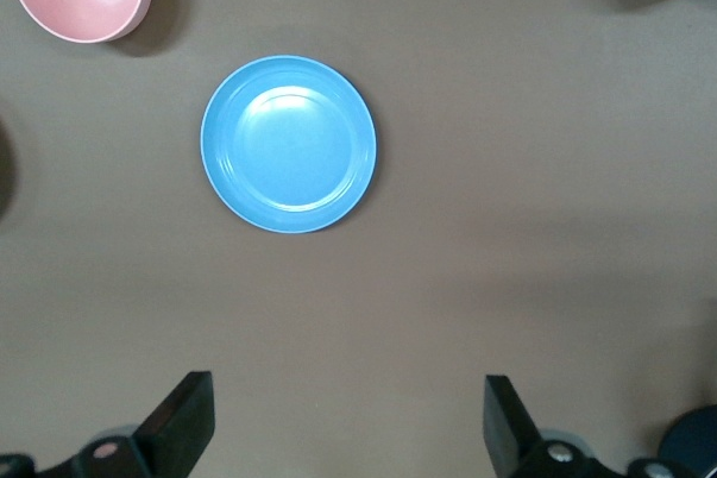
How far vertically does the blue plate @ (287, 130) sit from the gripper's forward line, in the gripper's own frame? Answer in a sentence.
In the gripper's own frame, the blue plate @ (287, 130)'s up/down displacement from the approach line is 11.7 cm up.
Tell me whether the blue plate @ (287, 130) is left or right of the end effector. Answer in a sentence.
The lateral correction needed for the blue plate @ (287, 130) is to the left.
How far in front of the tool tip does the blue plate @ (287, 130) sit along the approach axis, ignoring sideways offset? Answer in a sentence.
Depth-wise, along the approach, the blue plate @ (287, 130) lies in front of the fingers by 37.8 cm.
